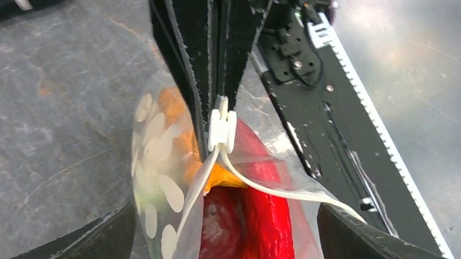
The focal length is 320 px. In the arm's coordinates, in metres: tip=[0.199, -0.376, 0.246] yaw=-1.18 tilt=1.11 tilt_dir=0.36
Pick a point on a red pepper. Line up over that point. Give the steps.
Red pepper: at (270, 221)
Going straight down, the gripper lands at: (217, 223)
Gap right in the picture ≈ 0.040 m
Gap up in the picture ≈ 0.001 m
Picture right, in the arm's axes = (cos(yaw), sin(yaw)) = (cos(-1.18), sin(-1.18)) = (0.381, -0.925)
Picture up, in the arm's axes = (-sin(yaw), cos(yaw)) = (0.925, 0.381)
Move = gap right × picture right + gap up × picture up = 0.040 × (0.381, -0.925) + 0.001 × (0.925, 0.381) = (0.016, -0.037) m
Goal = tip + move = (0.199, -0.376) + (0.016, -0.037) = (0.215, -0.413) m
Length of the move = √(0.016² + (-0.037)²) = 0.040 m
Lined up already (within 0.02 m)? 0.040 ≥ 0.02, so no
